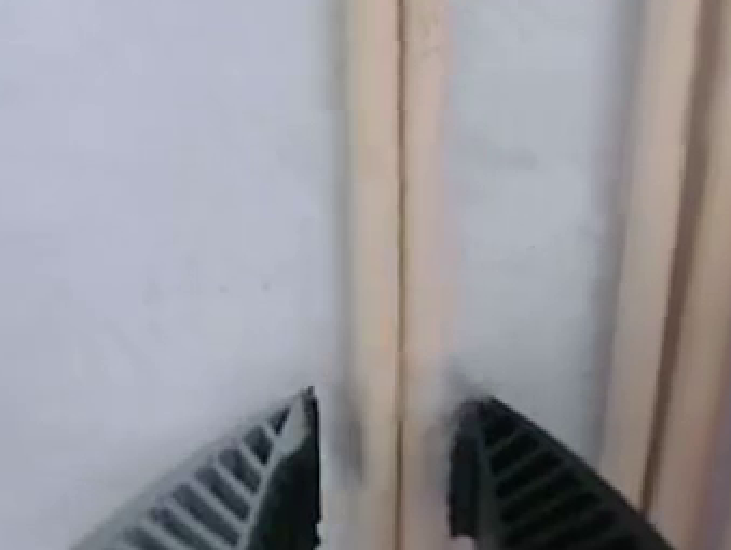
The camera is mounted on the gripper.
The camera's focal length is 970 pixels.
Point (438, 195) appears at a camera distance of 12 centimetres.
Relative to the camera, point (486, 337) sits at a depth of 13 centimetres.
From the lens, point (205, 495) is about 11 centimetres away.
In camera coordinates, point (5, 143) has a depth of 12 centimetres.
